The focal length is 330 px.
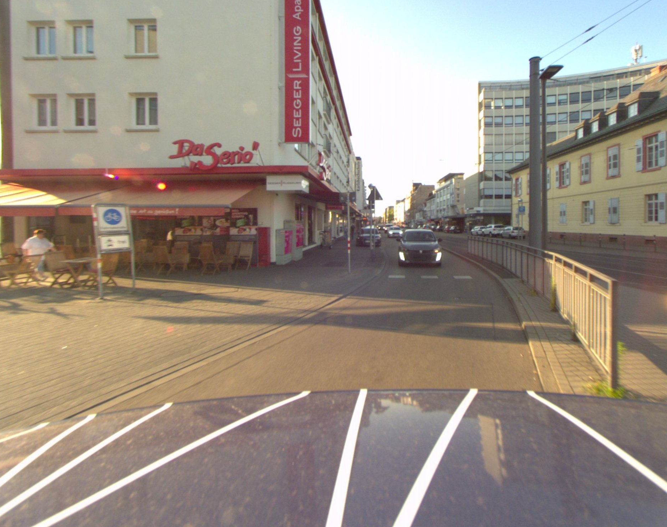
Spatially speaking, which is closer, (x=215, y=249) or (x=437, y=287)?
(x=437, y=287)

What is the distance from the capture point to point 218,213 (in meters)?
9.15

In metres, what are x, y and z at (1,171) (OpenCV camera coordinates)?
(-12.84, -3.68, 13.66)

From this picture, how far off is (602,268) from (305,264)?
1122 cm

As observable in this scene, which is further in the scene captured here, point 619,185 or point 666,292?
point 619,185

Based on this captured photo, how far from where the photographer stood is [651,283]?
8.27 metres

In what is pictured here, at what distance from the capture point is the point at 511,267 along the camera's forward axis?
353 inches

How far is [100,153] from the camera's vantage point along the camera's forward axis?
13008 mm

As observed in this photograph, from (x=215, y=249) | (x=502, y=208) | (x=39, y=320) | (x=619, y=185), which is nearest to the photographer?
(x=39, y=320)

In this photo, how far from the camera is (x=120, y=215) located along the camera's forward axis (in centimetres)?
812

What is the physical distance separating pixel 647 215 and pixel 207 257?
2821cm

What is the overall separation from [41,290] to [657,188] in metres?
31.9

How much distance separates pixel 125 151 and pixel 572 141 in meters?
37.5

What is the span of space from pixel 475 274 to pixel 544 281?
560 cm

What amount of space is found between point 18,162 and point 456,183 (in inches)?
2961

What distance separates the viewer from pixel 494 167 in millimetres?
53775

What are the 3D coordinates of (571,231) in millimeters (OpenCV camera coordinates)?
(23285, -3069, 29583)

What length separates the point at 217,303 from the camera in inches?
304

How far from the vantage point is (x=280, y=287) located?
9.22 metres

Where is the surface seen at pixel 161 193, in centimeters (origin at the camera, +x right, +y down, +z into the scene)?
(-593, -248, 1173)

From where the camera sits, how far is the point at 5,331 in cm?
630

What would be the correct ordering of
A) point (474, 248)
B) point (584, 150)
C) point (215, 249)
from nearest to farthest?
point (215, 249), point (474, 248), point (584, 150)

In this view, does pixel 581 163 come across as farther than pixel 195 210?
Yes
